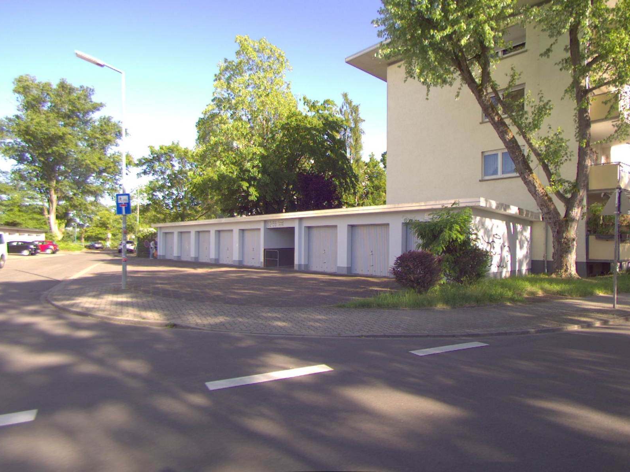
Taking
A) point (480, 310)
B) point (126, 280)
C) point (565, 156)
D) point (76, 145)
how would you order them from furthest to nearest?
point (76, 145), point (565, 156), point (126, 280), point (480, 310)

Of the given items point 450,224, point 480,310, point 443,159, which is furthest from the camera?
point 443,159

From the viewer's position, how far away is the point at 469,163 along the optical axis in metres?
19.2

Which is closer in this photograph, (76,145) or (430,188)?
(430,188)

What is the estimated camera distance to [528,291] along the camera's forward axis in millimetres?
11583

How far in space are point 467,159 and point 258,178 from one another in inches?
586

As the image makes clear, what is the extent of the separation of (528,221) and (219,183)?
20518 mm

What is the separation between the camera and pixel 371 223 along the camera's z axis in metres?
16.5

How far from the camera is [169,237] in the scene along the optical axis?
32.1 m

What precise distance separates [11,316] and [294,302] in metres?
5.48

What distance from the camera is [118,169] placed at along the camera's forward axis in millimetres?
60843

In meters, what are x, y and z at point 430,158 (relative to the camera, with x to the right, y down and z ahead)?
(6.32, -4.06, 20.93)

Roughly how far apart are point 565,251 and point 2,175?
65455 millimetres

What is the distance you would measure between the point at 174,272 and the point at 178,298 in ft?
27.1

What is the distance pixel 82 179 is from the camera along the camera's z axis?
2351 inches

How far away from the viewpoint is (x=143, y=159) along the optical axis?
54.3 metres

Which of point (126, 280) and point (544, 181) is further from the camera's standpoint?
point (544, 181)

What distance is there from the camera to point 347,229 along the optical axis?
17389mm

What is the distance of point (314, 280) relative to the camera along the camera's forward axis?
13888 millimetres

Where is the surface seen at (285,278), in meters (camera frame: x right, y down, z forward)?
(-1.10, 1.52, 14.54)

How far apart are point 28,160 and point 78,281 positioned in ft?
172

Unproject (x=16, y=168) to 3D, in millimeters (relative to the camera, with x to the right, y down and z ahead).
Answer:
(-40917, -8864, 55507)

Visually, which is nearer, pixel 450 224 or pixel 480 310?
pixel 480 310
